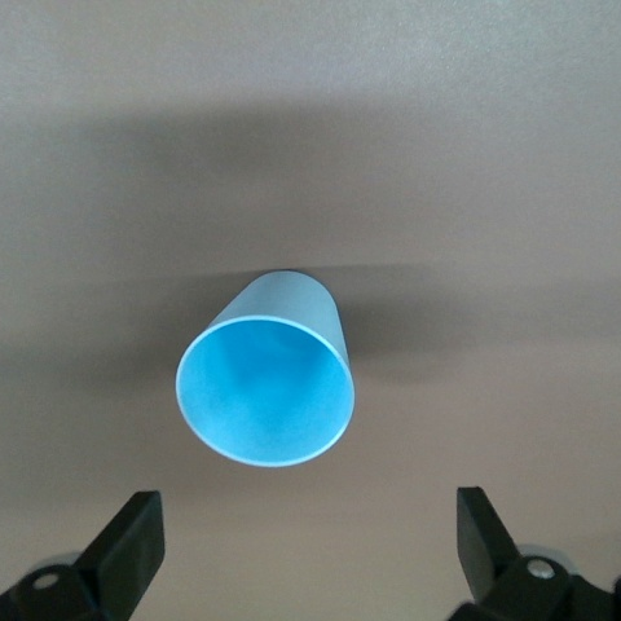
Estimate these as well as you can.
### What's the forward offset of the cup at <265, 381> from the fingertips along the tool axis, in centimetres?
11.7

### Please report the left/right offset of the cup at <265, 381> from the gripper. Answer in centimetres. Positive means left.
3.2

